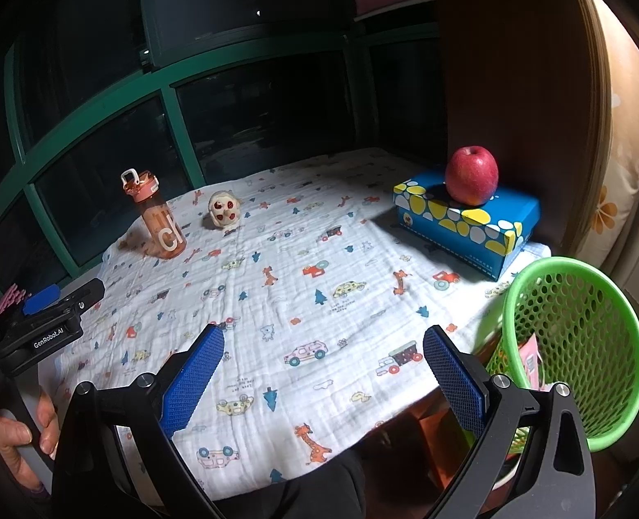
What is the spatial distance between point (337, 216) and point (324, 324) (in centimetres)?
27.4

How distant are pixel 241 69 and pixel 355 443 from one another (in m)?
0.877

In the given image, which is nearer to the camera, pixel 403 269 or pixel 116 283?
pixel 403 269

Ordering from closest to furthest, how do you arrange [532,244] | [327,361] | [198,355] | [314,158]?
1. [198,355]
2. [327,361]
3. [532,244]
4. [314,158]

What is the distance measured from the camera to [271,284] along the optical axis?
40.8cm

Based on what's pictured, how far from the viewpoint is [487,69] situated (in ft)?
0.855

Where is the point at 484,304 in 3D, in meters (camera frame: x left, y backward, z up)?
(-0.218, -0.280, -0.060)

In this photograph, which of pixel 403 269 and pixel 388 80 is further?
pixel 388 80

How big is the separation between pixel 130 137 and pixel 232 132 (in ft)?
1.091

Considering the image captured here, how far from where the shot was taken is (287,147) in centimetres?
77.9

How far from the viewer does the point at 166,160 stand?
0.627 m

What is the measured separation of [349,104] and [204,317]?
0.815 meters

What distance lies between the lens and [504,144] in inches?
12.50

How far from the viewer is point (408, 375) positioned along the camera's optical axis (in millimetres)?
241

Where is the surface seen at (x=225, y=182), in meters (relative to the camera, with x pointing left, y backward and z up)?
(0.297, -0.731, 0.241)

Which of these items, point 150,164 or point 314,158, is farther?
point 314,158

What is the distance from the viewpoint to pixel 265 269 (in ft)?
1.447

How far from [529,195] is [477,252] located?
6.00 inches

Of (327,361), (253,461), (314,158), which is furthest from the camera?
(314,158)

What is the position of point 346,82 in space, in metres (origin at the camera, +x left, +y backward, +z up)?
(-0.091, -0.721, 0.617)

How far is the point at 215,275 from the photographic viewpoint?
453 mm

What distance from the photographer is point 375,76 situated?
700 millimetres

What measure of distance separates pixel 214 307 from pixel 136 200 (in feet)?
1.022
